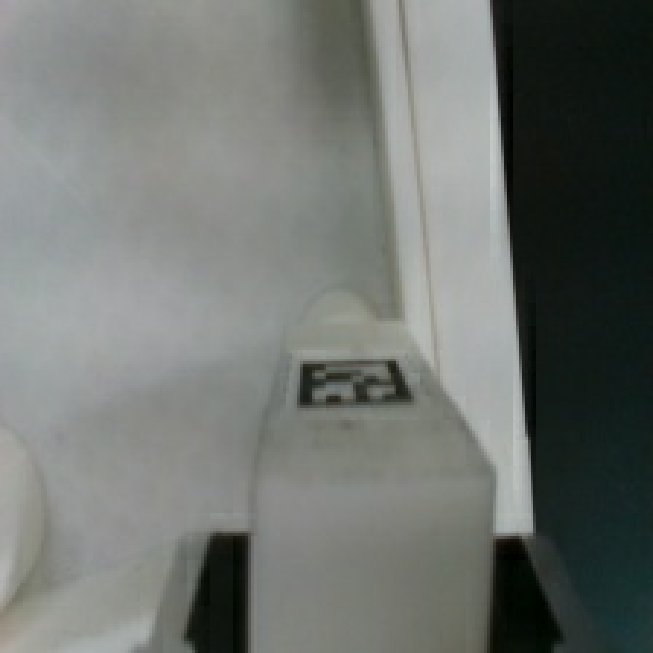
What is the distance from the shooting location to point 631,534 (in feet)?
0.506

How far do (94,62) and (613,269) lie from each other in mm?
161

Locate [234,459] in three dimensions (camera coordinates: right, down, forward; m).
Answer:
(-0.031, 0.025, 0.148)

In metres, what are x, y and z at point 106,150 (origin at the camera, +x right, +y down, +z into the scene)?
(-0.067, -0.029, 0.137)

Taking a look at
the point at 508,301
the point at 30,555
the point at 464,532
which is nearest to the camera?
the point at 464,532

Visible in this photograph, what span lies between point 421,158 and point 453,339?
0.027m

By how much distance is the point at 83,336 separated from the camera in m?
0.143

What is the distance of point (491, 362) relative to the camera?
0.118 metres

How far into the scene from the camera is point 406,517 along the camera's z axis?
0.193ft

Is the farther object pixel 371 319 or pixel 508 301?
pixel 371 319

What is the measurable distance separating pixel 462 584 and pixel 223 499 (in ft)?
0.343

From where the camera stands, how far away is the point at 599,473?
5.97 inches

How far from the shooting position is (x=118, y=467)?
0.148m

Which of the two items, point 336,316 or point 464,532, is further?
point 336,316

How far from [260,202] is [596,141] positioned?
0.336 feet

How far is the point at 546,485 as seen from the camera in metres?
0.152

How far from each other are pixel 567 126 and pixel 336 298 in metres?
0.076

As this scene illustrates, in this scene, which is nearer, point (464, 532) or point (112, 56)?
point (464, 532)

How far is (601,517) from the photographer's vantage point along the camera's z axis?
15.3 cm

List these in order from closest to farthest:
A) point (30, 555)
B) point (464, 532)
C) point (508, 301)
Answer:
point (464, 532) < point (508, 301) < point (30, 555)

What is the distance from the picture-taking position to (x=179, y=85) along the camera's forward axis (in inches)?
5.35

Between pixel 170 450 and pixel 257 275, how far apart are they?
0.043 m

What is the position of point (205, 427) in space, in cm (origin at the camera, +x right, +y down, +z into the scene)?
(-4.0, 1.9, 14.7)
